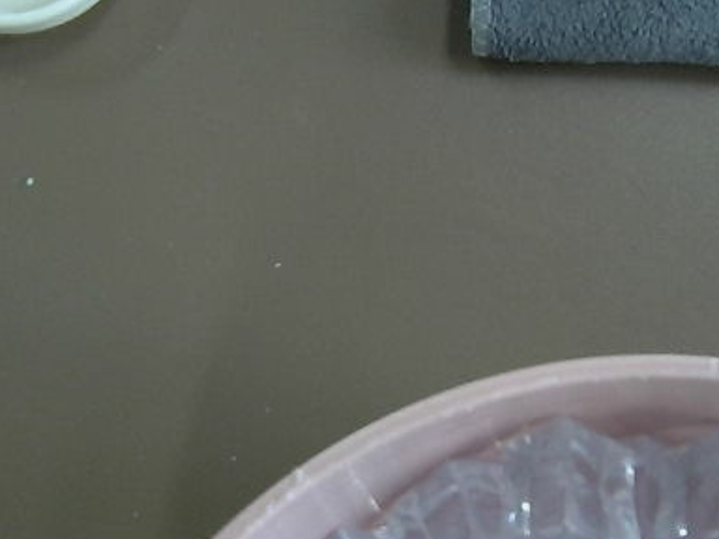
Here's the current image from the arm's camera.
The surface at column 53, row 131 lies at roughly 26.1cm from the camera.
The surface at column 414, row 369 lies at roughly 23.8cm from the camera.
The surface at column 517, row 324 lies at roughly 23.6cm from the camera.
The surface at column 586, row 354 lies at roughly 23.3cm from the camera.
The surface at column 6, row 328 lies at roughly 25.2cm from the camera.
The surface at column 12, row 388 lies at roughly 24.9cm from the camera.
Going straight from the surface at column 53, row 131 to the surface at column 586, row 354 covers 16.5cm.
